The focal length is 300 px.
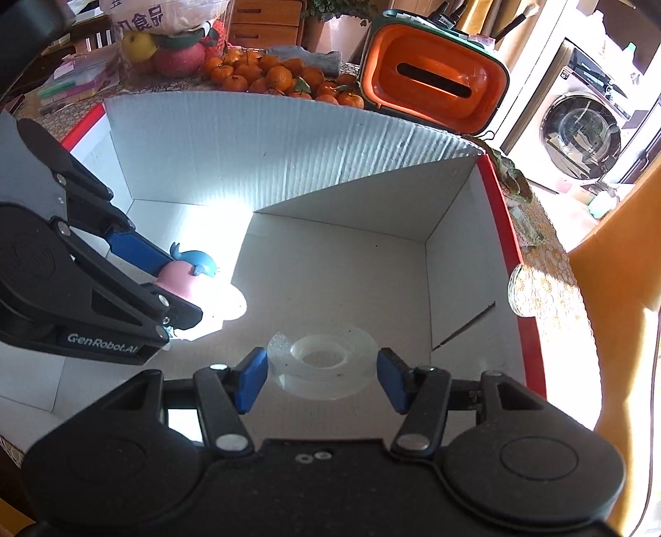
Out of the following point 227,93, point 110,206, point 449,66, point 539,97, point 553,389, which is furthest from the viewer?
point 539,97

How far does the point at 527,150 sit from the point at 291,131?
5.156 feet

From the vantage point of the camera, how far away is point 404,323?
0.223 metres

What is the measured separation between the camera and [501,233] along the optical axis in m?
0.147

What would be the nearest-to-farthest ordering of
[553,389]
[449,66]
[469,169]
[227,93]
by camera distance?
[227,93] < [469,169] < [553,389] < [449,66]

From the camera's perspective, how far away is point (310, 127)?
0.589 ft

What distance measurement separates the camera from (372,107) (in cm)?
36.4

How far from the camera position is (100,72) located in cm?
32.1

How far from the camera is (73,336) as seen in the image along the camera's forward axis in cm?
6.8

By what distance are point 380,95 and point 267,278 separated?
291mm

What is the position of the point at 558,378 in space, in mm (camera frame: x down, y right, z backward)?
(93, 227, -223)

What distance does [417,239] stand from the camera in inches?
10.18

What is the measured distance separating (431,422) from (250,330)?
0.520 ft

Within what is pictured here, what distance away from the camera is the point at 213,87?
1.192 feet

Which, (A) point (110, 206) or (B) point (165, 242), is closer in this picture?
(A) point (110, 206)

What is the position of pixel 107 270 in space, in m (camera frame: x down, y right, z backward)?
(-0.004, -0.083, -0.097)

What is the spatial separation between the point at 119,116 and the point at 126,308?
16.5cm

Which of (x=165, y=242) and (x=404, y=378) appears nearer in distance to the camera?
(x=404, y=378)

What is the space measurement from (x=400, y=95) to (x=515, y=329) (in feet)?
1.116

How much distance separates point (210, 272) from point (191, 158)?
3.63 inches

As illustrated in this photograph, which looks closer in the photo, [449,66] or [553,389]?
[553,389]

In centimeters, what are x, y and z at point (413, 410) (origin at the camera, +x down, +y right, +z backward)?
(3.2, 2.2, -6.9)

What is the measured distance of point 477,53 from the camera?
0.257 meters
